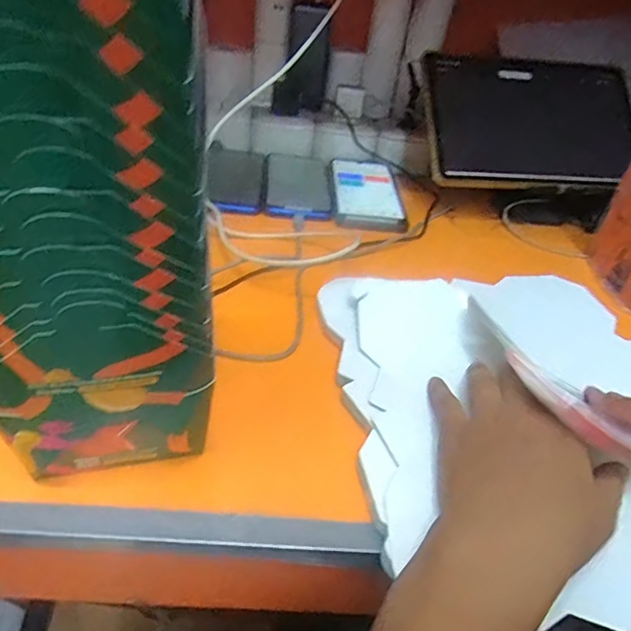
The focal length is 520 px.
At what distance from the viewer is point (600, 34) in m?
0.576

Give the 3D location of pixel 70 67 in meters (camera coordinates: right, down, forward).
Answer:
(-0.064, -0.065, 0.135)

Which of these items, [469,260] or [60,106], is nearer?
[60,106]

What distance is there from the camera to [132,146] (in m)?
0.156

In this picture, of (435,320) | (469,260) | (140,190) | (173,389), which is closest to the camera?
(140,190)

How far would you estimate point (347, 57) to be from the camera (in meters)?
0.712

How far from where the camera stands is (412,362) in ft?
1.140

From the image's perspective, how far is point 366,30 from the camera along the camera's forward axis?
683 millimetres

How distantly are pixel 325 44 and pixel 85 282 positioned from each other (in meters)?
0.635

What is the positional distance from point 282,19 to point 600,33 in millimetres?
381

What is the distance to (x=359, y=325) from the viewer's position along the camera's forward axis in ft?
1.231

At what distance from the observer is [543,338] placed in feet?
1.506

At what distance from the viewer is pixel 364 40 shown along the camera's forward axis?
0.691 metres

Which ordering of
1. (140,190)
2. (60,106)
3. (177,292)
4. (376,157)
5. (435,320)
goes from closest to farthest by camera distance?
(60,106) < (140,190) < (177,292) < (435,320) < (376,157)

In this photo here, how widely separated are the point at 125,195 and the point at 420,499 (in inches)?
7.81

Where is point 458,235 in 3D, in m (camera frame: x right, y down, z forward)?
(0.161, -0.090, 0.581)

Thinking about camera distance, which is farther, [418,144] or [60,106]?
[418,144]

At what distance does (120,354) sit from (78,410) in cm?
4.1

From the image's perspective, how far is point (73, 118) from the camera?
143mm

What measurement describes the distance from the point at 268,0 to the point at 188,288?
0.603 metres

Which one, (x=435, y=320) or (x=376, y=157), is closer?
(x=435, y=320)

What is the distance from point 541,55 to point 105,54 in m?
0.733

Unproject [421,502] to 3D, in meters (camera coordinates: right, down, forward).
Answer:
(0.053, 0.094, 0.259)
